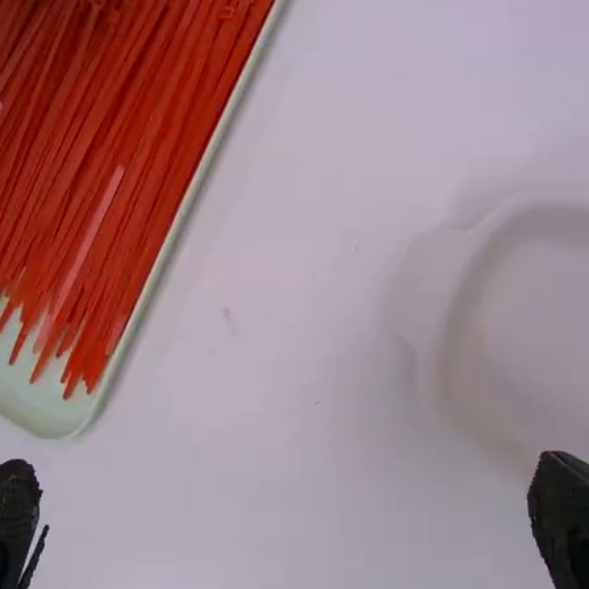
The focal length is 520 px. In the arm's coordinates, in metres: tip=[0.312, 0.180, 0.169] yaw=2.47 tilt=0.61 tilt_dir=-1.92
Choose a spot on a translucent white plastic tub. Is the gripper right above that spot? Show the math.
Translucent white plastic tub: pixel (571, 317)
Where the gripper would land: (366, 402)
Offset right in the picture ~ 0.110 m
Offset up in the picture ~ 0.045 m
Picture right, in the arm's axes = (cos(yaw), sin(yaw)) = (cos(2.47), sin(2.47)) = (-0.783, 0.622)
Picture up, in the arm's axes = (-sin(yaw), cos(yaw)) = (-0.622, -0.783)
Move = offset right * picture right + offset up * picture up = 0.110 * (-0.783, 0.622) + 0.045 * (-0.622, -0.783) = (-0.114, 0.033) m
Target = tip + move = (0.312, 0.180) + (-0.114, 0.033) = (0.198, 0.213) m
Length of the move = sqrt((-0.114)**2 + 0.033**2) = 0.119 m
Lined up (within 0.02 m)? 0.119 >= 0.02, so no
